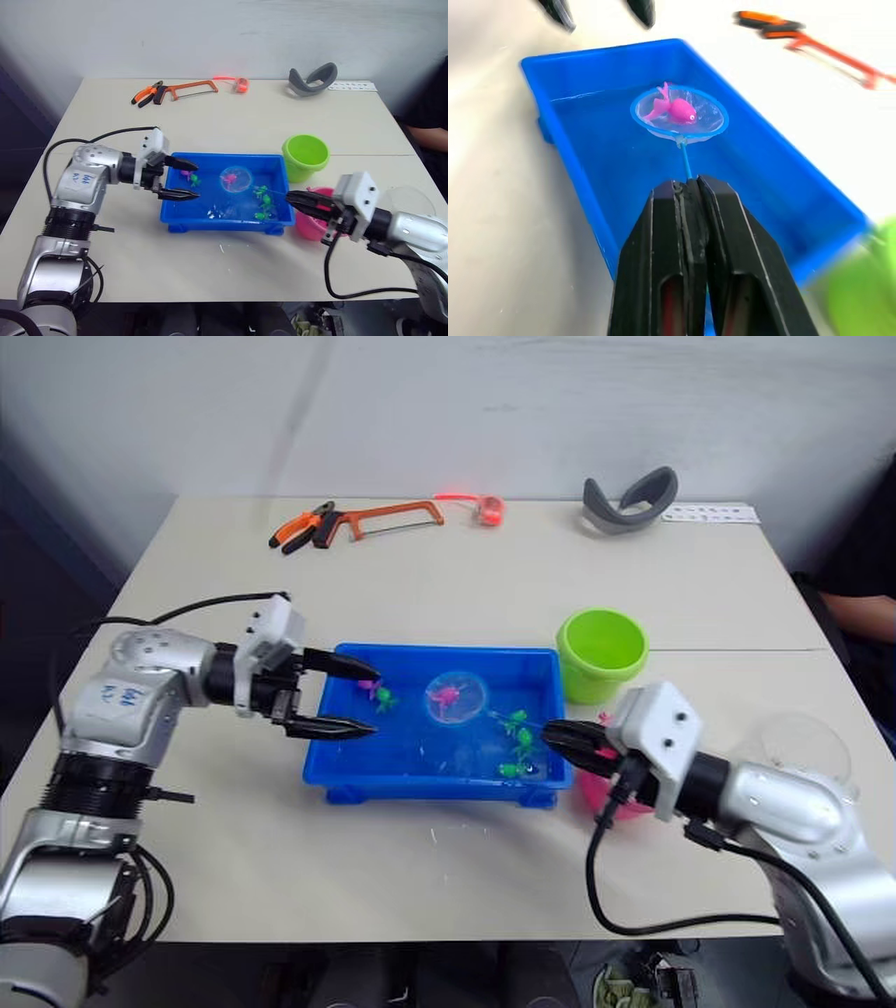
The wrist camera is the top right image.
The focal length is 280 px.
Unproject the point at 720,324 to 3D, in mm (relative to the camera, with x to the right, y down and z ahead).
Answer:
(11, 37, 63)

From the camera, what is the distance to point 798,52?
0.597 m

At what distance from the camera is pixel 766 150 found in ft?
0.854

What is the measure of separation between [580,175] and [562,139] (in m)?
0.035

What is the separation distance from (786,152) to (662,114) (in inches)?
4.62

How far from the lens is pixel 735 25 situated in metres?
0.634

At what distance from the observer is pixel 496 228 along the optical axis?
0.764 ft

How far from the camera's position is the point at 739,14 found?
64.1 cm

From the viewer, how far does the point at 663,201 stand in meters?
0.072

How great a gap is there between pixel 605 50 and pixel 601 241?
0.700 ft

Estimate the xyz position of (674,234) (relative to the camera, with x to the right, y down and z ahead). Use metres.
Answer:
(0.001, 0.015, 0.062)

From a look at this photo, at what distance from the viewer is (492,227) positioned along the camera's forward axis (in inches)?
9.17

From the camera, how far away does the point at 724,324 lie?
0.062m

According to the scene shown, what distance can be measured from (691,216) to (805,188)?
0.202 metres

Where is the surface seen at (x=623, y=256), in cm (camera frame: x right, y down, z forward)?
(-1.1, 2.0, 6.2)

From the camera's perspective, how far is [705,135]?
207 mm
